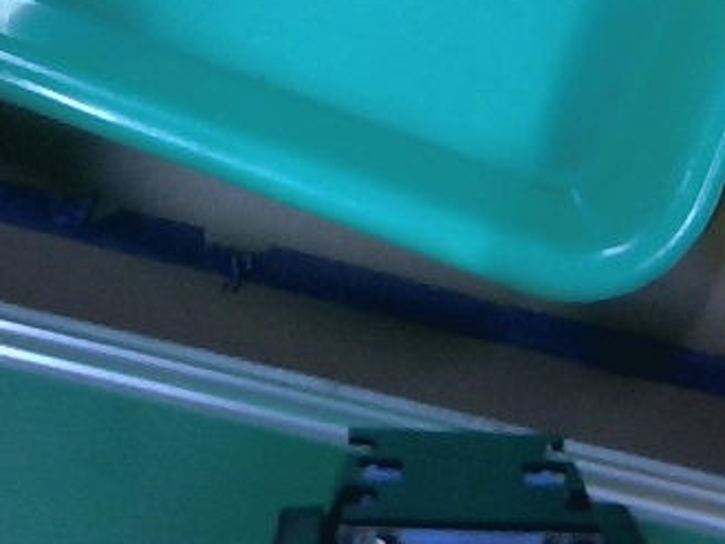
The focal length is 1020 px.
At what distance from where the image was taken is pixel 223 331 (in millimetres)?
243

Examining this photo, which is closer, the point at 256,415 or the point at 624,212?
the point at 256,415

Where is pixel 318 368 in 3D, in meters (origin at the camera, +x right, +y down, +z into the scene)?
(-0.010, 0.023, 0.245)

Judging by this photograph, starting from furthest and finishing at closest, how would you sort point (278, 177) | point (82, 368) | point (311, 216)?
point (311, 216) > point (278, 177) > point (82, 368)

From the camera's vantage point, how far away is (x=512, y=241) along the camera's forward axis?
210 millimetres

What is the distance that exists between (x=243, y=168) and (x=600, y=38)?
0.277 feet

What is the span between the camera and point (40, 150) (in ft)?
0.78

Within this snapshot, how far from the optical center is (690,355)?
244 mm

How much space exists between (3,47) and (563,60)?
0.12 m

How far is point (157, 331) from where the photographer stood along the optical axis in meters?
0.24

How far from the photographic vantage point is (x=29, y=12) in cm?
22.2

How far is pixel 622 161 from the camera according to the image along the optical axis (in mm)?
220

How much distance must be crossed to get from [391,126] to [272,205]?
0.111ft

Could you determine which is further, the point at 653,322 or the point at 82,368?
the point at 653,322

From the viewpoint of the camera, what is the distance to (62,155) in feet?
0.78

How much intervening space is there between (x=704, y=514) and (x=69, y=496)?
0.361ft

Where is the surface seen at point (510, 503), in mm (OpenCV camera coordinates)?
(20, 31, 140)

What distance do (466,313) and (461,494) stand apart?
10.3 cm

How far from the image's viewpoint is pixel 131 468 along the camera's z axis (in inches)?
7.05

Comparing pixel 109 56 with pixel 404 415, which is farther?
pixel 109 56

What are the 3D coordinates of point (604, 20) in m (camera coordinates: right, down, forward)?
(0.054, -0.056, 0.223)

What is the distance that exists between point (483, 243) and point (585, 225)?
24mm

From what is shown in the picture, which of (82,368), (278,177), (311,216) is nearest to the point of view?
(82,368)
